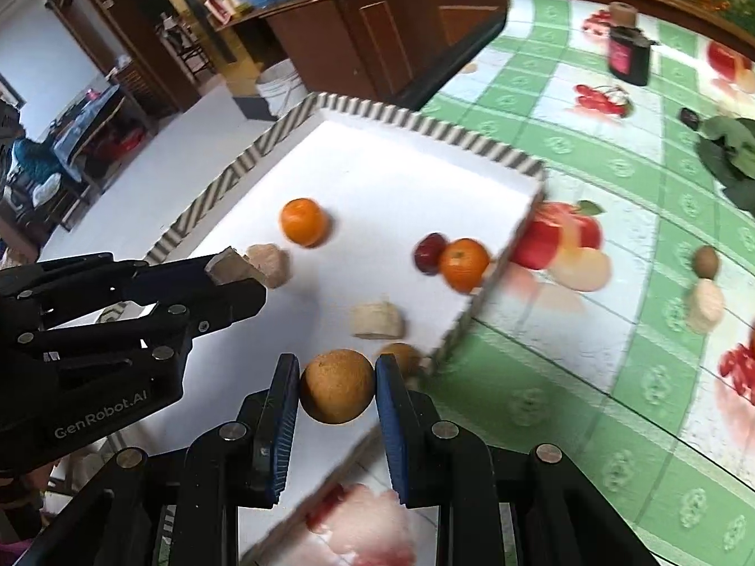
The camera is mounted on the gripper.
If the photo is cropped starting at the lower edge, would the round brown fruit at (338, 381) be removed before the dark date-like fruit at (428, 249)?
Yes
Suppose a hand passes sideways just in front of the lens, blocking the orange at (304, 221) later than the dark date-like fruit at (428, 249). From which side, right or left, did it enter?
Right
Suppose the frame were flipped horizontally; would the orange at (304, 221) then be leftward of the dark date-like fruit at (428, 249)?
No
